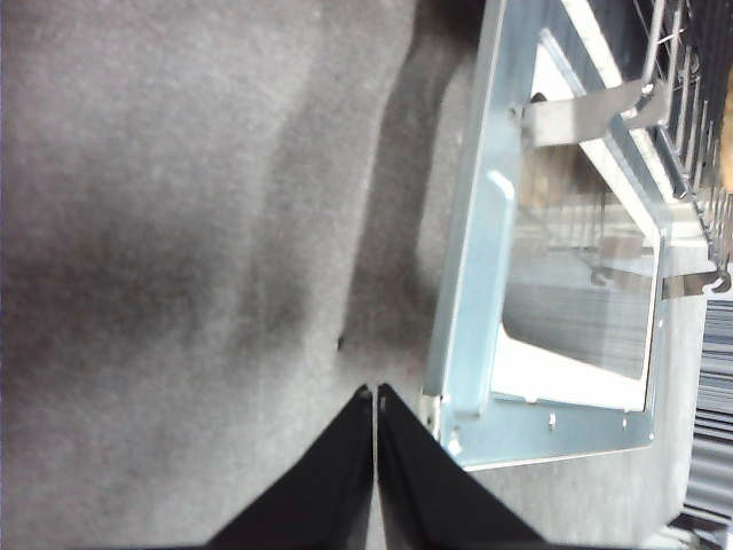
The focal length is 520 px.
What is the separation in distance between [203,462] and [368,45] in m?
0.136

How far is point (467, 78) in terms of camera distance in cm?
22.3

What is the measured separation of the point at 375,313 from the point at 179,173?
0.274 feet

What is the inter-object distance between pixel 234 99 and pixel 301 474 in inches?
3.75

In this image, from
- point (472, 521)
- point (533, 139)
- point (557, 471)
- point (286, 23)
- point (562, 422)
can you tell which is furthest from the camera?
point (557, 471)

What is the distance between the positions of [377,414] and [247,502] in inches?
2.47

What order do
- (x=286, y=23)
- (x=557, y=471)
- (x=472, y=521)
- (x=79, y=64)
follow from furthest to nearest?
1. (x=557, y=471)
2. (x=286, y=23)
3. (x=79, y=64)
4. (x=472, y=521)

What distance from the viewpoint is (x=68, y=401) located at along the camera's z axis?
106 millimetres

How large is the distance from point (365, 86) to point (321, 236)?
2.12 inches

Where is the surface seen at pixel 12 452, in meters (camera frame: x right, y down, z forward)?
(-0.069, 0.034, 0.099)

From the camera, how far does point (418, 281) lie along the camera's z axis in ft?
0.660

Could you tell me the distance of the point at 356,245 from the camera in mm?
173

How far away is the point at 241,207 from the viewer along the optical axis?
0.447 ft

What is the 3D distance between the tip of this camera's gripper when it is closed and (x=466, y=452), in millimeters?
41

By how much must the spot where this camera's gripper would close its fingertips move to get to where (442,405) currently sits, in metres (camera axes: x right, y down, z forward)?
(0.017, 0.005, 0.015)

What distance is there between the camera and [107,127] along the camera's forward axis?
0.360ft

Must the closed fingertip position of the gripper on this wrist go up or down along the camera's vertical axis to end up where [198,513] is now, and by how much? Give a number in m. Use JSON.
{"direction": "down", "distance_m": 0.030}

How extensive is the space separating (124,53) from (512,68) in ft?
0.360

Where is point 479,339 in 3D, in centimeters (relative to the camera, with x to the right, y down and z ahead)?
(3.1, 1.9, 15.3)

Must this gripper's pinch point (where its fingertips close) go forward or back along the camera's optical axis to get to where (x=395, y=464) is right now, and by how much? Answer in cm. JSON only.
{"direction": "back", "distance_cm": 3.8}

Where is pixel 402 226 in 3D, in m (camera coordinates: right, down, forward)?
(0.010, -0.018, 0.191)

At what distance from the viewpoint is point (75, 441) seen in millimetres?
108

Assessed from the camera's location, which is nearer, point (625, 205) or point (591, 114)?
point (591, 114)

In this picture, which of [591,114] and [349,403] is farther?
[591,114]

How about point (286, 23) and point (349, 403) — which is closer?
point (349, 403)

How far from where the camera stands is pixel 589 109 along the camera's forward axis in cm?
17.7

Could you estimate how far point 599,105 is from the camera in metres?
0.177
